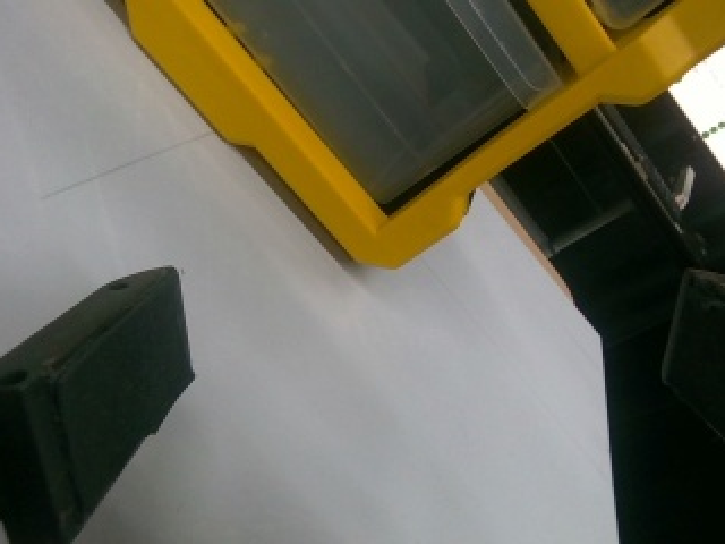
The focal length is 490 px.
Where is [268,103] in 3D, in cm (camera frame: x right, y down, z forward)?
(-3.3, -5.9, 17.5)

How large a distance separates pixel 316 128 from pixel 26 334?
0.12m

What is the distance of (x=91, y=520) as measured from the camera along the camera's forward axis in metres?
0.10

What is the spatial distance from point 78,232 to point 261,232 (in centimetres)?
6.1

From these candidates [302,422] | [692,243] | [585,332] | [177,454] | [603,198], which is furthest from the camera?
[603,198]

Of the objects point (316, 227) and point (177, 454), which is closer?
point (177, 454)

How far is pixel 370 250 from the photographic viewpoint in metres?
0.19

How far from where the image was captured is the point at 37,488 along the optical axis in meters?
0.06

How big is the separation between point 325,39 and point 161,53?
0.191 ft

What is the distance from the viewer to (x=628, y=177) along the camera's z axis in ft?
3.62

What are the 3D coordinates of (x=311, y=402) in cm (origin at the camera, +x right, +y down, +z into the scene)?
(-1.6, 4.1, 15.6)

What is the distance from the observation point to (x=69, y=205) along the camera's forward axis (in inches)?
5.17

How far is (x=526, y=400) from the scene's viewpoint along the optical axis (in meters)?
0.26

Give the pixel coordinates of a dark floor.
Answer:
(678, 477)

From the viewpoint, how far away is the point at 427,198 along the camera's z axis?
0.17 meters

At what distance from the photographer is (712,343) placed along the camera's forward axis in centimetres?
7.7

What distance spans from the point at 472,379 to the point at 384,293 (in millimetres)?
61

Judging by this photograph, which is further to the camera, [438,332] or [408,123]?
[438,332]
